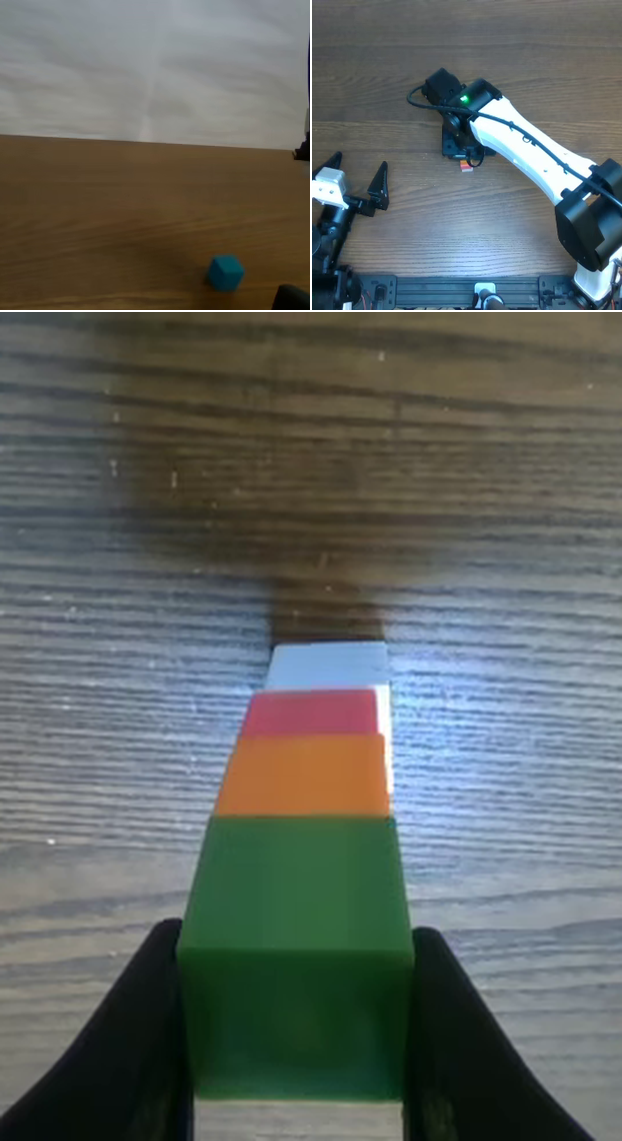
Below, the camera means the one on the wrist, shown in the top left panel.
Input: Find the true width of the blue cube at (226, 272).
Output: 0.039 m.
